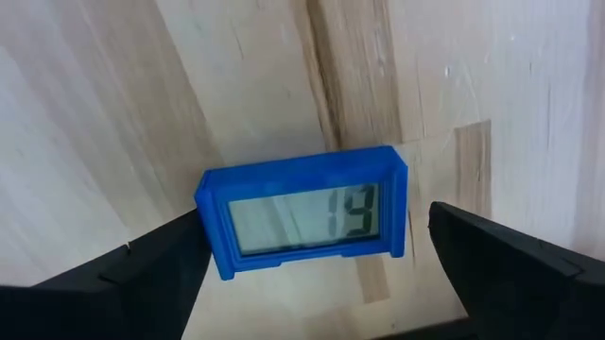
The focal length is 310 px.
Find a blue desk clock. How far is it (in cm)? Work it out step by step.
Pixel: (302, 224)
Opposite edges: (204, 226), (407, 199)
Size in the image = √((407 - 204)² + (226 - 199)²) = 205 px
Physical size ≈ 6.3 cm
Depth = focal length × physical size / size in the image = 310 × 6.3 / 205 = 9.5 cm
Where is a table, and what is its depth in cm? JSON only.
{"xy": [112, 94], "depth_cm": 9.5}
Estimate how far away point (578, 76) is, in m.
0.10
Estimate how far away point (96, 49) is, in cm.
8.9
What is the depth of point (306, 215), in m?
0.10
